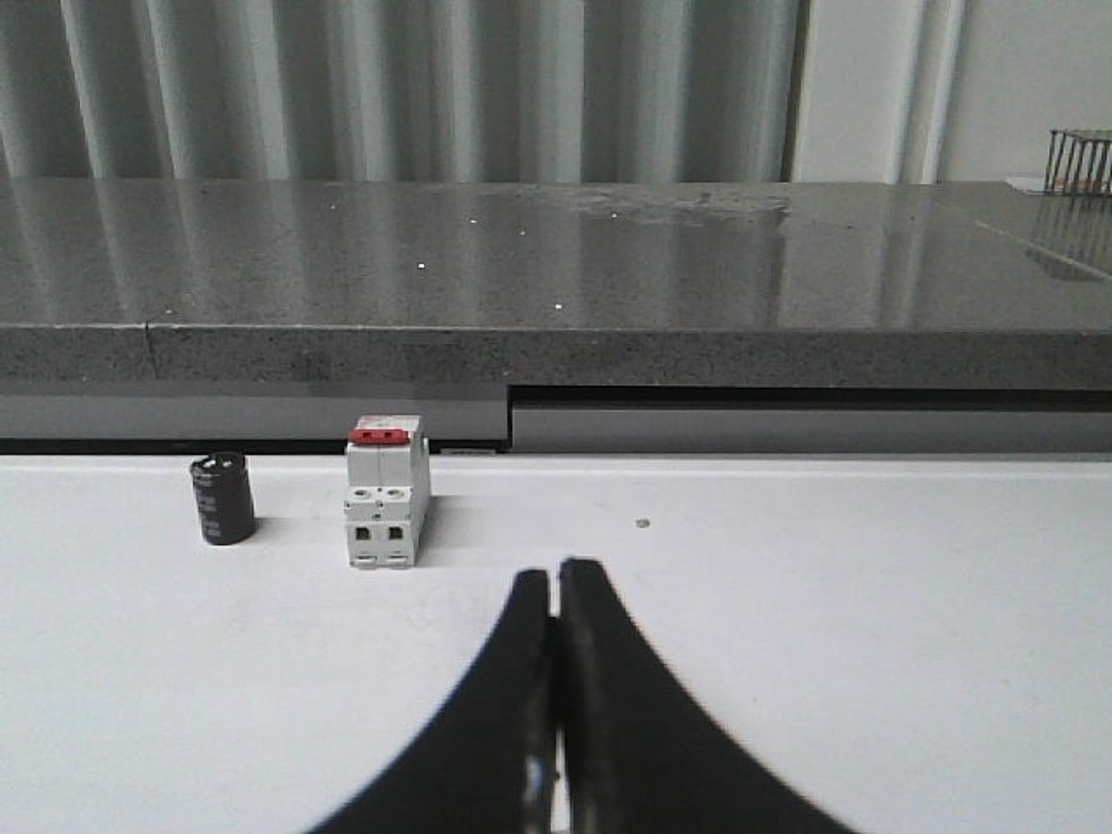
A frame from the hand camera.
The scene depth at the cylinder at (x=223, y=497) is 48.1 cm.
The estimate for the length of the breaker at (x=384, y=490) is 8.3 cm.
Relative to the camera, the breaker at (x=384, y=490) sits at a depth of 46.3 cm.
Judging from the image, the cylinder at (x=223, y=497) is about 5.3 cm long.
